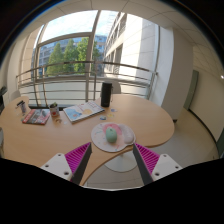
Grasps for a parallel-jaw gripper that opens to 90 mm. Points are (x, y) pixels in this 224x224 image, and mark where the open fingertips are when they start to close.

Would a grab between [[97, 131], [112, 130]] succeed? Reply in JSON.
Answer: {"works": false, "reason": "off_balance"}

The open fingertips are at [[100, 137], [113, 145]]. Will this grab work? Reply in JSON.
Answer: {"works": false, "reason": "slips"}

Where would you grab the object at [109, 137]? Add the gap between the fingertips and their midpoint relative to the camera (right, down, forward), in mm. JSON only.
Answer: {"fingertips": [[104, 132], [118, 140]], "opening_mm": 89, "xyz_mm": [-5, 134, 462]}

